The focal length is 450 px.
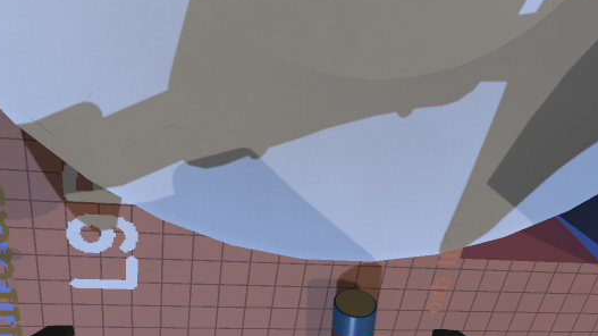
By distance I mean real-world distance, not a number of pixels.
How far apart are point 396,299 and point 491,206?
0.169ft

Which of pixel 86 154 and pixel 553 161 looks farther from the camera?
pixel 553 161

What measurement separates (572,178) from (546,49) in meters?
0.037

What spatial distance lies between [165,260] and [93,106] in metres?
0.058

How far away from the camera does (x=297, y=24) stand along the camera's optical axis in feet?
0.377

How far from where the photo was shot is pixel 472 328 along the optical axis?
0.571 feet

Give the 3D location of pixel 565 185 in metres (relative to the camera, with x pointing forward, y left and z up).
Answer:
(0.132, -0.075, -0.005)

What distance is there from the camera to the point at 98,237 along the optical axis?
135mm

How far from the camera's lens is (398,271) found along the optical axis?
15.8 centimetres

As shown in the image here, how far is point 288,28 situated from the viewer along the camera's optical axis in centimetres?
11.5

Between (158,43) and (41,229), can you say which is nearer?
(158,43)

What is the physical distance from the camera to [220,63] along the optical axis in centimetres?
11.3

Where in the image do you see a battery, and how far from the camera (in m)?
(352,333), 0.147 m

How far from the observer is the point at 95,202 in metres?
0.130

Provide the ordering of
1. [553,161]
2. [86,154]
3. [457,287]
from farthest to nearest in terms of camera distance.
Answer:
[457,287] → [553,161] → [86,154]

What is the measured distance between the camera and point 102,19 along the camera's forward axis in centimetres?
10.1

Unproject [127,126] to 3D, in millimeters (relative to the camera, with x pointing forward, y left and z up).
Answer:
(107, 41, 10)

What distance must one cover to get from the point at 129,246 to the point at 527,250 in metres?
0.134
